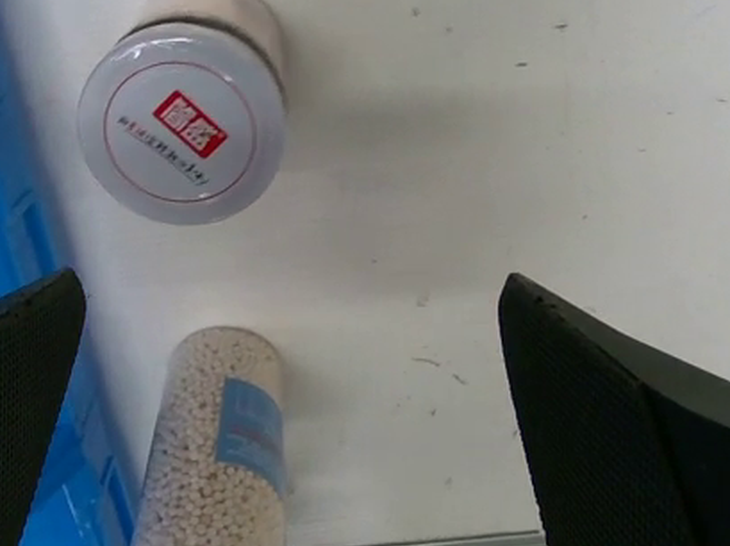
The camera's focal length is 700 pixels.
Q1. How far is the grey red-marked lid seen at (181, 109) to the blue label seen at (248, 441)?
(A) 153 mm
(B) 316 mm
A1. (A) 153 mm

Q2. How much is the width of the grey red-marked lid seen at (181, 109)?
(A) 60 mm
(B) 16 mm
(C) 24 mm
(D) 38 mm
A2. (A) 60 mm

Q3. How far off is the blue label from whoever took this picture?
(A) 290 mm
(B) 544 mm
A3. (A) 290 mm

